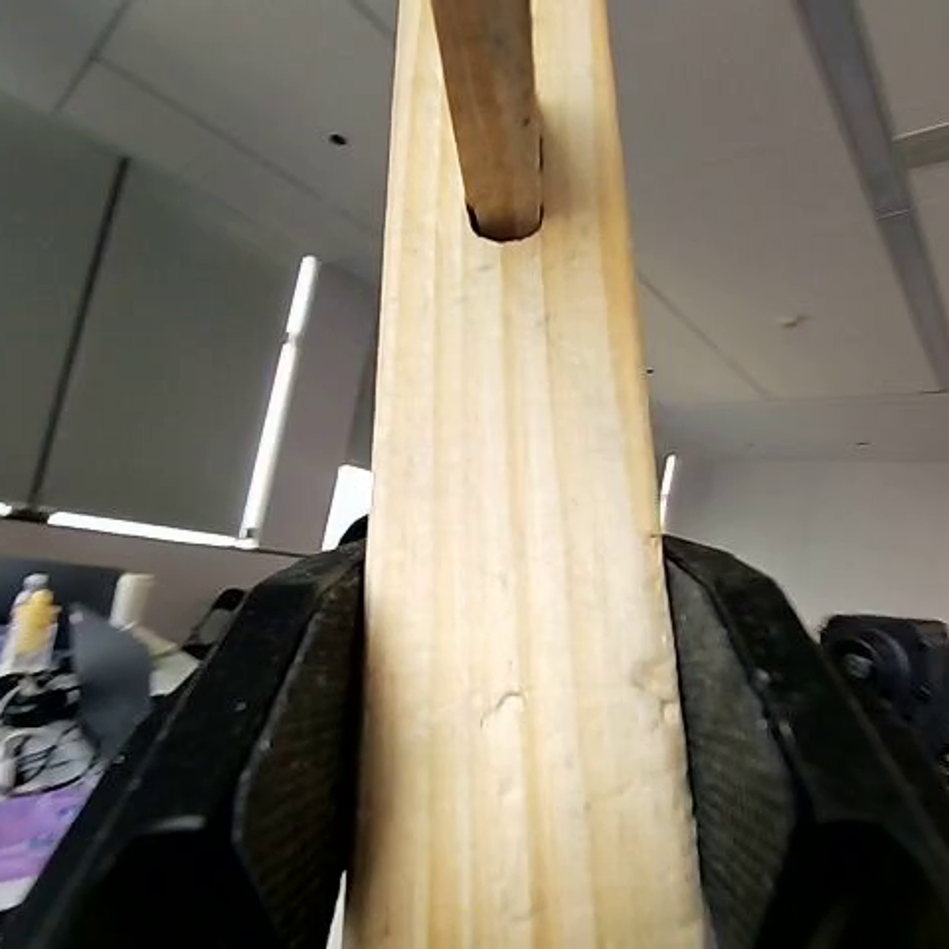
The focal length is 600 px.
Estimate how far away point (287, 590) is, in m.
0.074
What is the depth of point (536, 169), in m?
0.087
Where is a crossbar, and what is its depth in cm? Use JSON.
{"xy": [497, 111], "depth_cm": 7.7}
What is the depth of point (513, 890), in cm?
6.6
